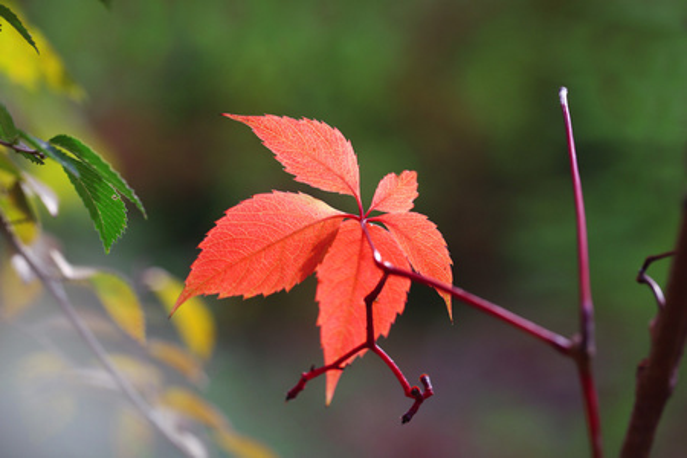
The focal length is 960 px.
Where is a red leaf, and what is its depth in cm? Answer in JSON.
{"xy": [353, 289], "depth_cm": 31.1}
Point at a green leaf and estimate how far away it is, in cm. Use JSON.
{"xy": [98, 167], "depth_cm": 28.9}
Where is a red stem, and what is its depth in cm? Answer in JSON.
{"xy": [374, 350], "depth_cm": 27.4}
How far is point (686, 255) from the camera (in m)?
0.21
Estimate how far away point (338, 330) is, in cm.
30.9
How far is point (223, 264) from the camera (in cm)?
30.1
